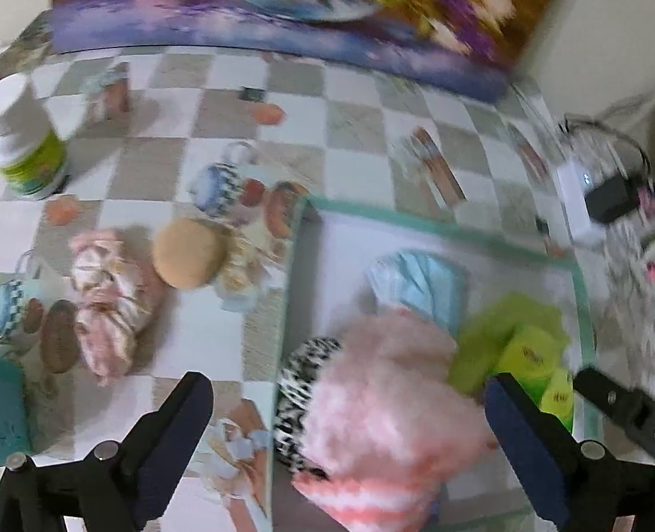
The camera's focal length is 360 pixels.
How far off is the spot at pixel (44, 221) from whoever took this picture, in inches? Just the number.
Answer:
8.9
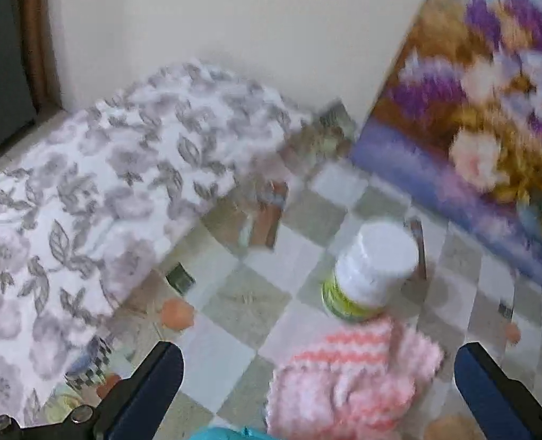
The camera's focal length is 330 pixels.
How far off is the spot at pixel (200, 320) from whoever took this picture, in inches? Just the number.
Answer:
10.8
